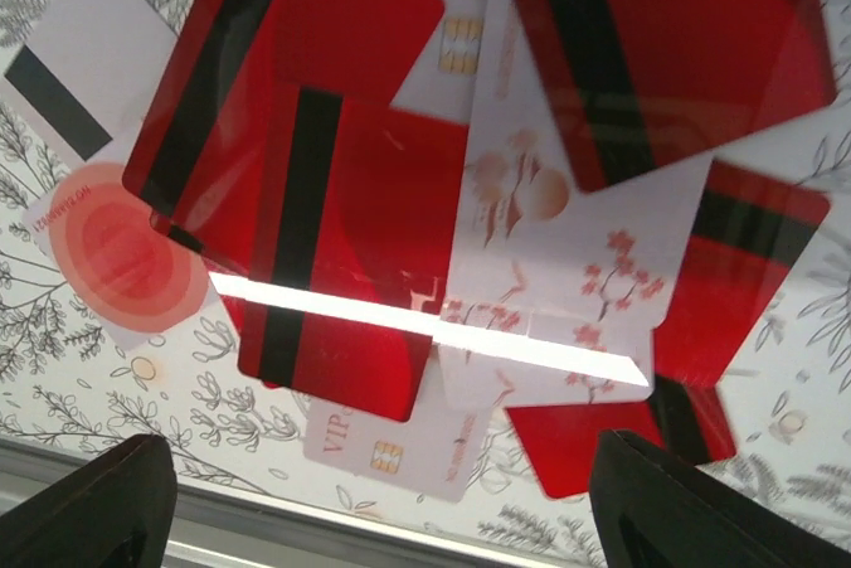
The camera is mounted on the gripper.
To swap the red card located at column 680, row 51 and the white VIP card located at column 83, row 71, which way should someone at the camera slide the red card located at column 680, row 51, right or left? Left
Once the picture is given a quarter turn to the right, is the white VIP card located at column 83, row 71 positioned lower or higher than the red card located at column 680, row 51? Higher
